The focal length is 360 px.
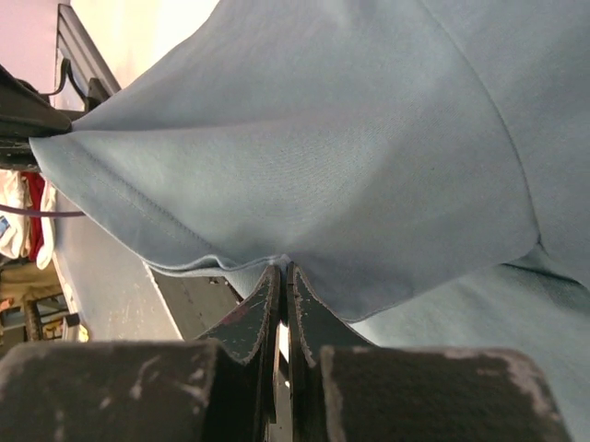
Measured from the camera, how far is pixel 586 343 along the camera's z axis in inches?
5.06

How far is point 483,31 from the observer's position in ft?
0.444

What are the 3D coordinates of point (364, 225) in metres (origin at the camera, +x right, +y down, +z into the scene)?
(0.030, 0.000, 0.157)

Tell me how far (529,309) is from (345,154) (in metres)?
0.096

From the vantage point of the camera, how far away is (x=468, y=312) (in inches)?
6.21

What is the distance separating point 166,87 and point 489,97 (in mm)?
163

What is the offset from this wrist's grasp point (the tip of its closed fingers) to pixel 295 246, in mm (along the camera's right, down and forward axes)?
(4, -10, 17)

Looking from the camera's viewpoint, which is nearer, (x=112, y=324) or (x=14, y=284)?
(x=112, y=324)

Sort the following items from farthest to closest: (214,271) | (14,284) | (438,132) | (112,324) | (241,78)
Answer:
1. (14,284)
2. (112,324)
3. (241,78)
4. (214,271)
5. (438,132)

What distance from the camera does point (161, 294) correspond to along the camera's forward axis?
0.416m

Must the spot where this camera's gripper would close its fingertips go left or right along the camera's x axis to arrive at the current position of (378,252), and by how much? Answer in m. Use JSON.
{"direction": "right", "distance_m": 0.040}

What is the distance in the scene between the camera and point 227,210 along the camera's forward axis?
17.2 cm

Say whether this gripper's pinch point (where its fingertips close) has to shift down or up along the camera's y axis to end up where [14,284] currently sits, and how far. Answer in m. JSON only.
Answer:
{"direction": "down", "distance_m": 0.354}

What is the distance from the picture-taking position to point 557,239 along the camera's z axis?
126 mm

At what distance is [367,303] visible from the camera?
0.522 ft

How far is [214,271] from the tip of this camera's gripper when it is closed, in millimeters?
40

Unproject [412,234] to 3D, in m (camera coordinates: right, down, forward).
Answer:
(0.050, 0.004, 0.153)

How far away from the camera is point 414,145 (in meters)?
0.149

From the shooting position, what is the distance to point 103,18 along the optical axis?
46.0cm

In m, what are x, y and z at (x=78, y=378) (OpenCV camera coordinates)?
(-0.019, 0.014, 0.032)

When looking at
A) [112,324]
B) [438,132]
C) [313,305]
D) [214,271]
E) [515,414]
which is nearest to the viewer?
[515,414]

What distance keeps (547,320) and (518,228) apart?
0.121 feet

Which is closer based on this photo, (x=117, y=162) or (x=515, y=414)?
(x=515, y=414)

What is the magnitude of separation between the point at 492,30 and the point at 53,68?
2.507ft

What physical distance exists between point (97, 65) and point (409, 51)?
0.498 metres

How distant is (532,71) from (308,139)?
0.290 ft

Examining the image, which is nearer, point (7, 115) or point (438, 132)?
point (438, 132)
